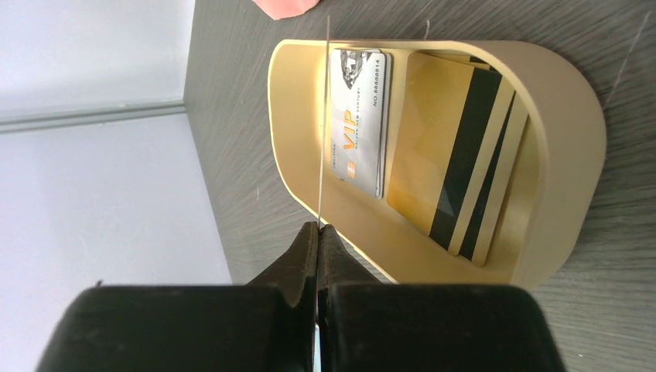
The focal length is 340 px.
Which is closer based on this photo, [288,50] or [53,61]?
[288,50]

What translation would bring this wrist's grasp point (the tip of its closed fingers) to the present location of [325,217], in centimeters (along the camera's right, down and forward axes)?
(0.4, -0.2, 5.3)

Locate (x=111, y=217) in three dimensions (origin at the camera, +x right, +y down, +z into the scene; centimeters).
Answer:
(-52.0, 6.6, 81.0)

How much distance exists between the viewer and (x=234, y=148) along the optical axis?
1.678ft

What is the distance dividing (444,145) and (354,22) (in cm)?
10.1

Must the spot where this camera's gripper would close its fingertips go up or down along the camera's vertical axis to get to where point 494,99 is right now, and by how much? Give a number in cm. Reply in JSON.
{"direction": "up", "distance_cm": 5.3}

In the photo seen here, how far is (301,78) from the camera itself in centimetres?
23.0

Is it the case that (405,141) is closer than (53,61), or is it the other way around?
(405,141)

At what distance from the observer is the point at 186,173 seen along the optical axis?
90.0cm

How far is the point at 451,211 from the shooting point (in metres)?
0.158

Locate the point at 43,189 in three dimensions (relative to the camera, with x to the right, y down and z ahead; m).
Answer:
(-0.647, -0.002, 0.763)

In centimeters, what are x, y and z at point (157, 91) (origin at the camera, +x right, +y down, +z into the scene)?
(-40.9, -24.1, 81.6)

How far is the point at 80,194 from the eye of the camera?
0.791 m

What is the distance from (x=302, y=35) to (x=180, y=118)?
2.499 feet

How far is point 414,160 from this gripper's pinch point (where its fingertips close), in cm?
6.4

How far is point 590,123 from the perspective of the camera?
0.094 metres

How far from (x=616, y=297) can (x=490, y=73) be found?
9.0cm

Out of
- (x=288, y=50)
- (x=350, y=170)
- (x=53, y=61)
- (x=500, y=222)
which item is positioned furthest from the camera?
(x=53, y=61)

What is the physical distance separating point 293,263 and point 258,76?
0.304 m

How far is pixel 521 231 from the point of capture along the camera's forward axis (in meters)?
0.133

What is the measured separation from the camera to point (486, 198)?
0.141 metres

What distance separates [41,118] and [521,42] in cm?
98.3

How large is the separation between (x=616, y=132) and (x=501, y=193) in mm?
42

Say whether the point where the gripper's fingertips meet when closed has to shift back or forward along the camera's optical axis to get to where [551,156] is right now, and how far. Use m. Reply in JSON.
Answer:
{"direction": "back", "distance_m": 0.067}

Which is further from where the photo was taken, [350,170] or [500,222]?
[350,170]

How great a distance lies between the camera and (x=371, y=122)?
19.5 cm

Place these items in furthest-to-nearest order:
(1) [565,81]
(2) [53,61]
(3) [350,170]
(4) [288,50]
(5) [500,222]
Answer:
1. (2) [53,61]
2. (3) [350,170]
3. (4) [288,50]
4. (5) [500,222]
5. (1) [565,81]
